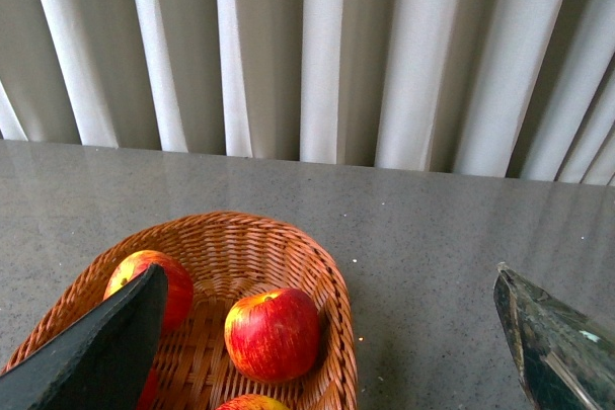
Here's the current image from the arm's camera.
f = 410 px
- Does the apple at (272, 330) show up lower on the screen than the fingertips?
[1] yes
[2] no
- [1]
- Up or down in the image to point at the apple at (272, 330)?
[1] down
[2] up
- [1]
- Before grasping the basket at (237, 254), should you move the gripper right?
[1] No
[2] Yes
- [1]
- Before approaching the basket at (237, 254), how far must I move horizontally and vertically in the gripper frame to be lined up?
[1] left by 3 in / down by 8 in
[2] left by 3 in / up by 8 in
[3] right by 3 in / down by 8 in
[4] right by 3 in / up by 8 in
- [1]
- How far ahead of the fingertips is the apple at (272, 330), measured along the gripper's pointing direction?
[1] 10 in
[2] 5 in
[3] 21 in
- [2]
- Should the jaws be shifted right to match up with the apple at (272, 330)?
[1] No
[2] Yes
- [1]
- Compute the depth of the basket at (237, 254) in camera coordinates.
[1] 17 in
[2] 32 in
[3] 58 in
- [1]
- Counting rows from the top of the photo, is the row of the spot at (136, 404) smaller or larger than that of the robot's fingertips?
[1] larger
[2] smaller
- [1]
